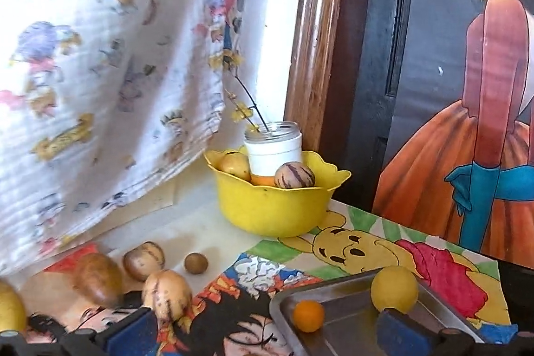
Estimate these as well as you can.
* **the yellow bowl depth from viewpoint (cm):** 47.0
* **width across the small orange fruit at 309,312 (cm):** 3.3
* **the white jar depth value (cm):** 46.2
